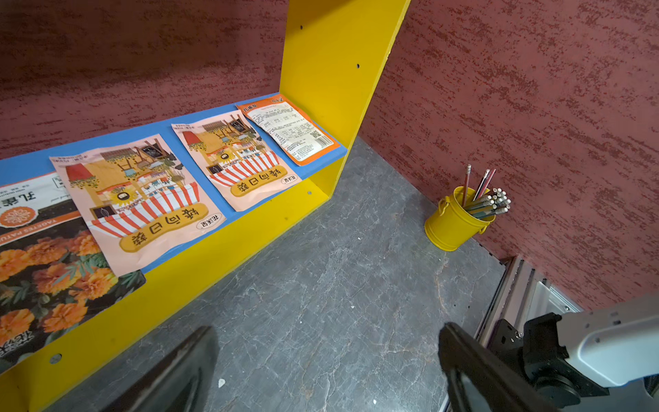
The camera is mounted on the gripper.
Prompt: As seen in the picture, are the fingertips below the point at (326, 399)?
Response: No.

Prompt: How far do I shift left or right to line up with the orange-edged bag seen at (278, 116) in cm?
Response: Close to 9.1 cm to the left.

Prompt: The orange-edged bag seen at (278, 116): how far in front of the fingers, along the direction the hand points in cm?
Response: 39.4 cm or so.

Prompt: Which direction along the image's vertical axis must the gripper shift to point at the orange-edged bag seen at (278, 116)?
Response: The answer is up.

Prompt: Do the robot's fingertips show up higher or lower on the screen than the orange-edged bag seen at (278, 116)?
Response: The robot's fingertips are lower in the image.

